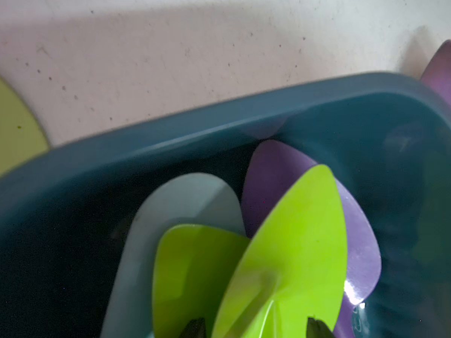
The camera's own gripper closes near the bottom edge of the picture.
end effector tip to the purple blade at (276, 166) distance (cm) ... 6
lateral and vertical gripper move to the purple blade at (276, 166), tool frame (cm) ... right by 1, then up by 5
